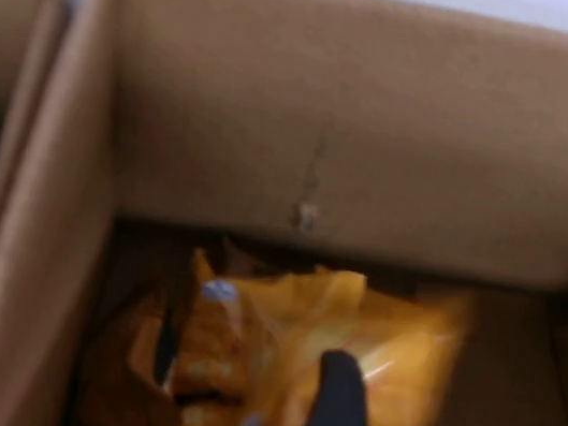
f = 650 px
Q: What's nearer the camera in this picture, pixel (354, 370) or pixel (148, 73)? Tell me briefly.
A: Pixel (354, 370), I think.
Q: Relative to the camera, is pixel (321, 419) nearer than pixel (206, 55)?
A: yes
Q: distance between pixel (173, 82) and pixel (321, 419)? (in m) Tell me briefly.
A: Somewhere around 0.175 m.
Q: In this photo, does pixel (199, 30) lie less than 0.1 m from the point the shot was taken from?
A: no
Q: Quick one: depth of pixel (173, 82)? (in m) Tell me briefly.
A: 0.240 m or so.
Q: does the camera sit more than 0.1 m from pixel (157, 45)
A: yes
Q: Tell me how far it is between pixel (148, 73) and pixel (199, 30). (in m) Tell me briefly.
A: Roughly 0.032 m in a straight line.
